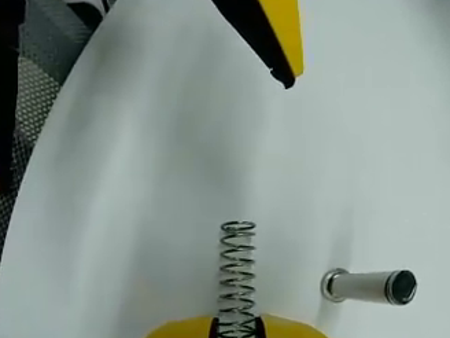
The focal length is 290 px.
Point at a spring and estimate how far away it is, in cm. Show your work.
Pixel: (238, 265)
Edge pixels: (218, 280), (253, 280)
Span in pixels = 253 - 218 = 35 px
Actual span ~ 1.6 cm
Distance from the camera = focal length * actual span / span in pixels = 290 * 1.6 / 35 = 13.3 cm
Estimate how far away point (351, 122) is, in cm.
15.5
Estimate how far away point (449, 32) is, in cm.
19.5
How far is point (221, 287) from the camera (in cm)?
12.8
